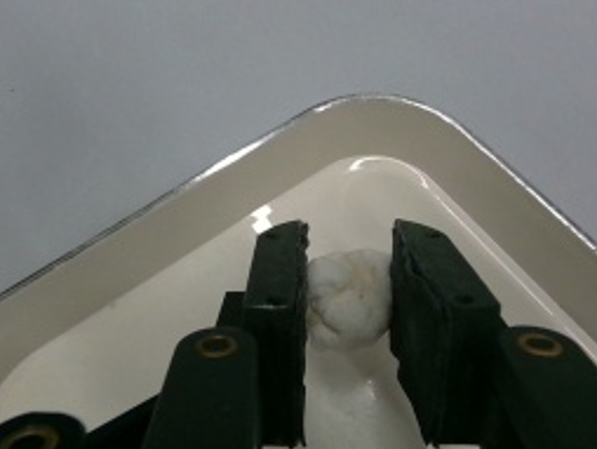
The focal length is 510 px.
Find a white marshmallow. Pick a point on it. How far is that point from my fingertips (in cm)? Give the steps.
Where the fingertips would meet: at (344, 259), depth ≈ 11.2 cm
White marshmallow: at (346, 297), depth ≈ 9.2 cm
Ahead = object depth - fingertip depth = 9.2 - 11.2 = -2.0 cm
Right of the fingertips ≈ -0.1 cm
Down from the fingertips ≈ 0.6 cm
Distance = √(ahead² + right² + down²) = √((-2.0)² + (-0.1)² + 0.6²) = 2.1 cm
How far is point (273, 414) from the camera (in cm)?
7.2
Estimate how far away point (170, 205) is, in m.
0.128
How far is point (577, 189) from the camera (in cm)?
14.2
